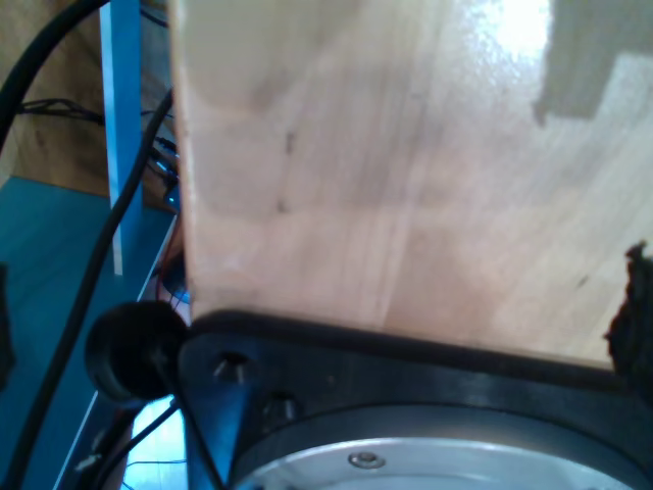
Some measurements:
Out of the wood slab near (408,153) and the point at (550,334), the one further from the camera is the point at (550,334).
In this photo, of the point at (378,298) and the point at (421,108), the one closer to the camera is the point at (421,108).
Along the camera's viewing axis, the point at (503,236) is 11.2 cm out.
The point at (321,44) has a depth from the camera of 9.3 cm.
The wood slab near (408,153) lies at a distance from the point at (321,44) of about 2.3 cm.
Of the point at (435,123) and the point at (17,151), the camera is closer to the point at (435,123).
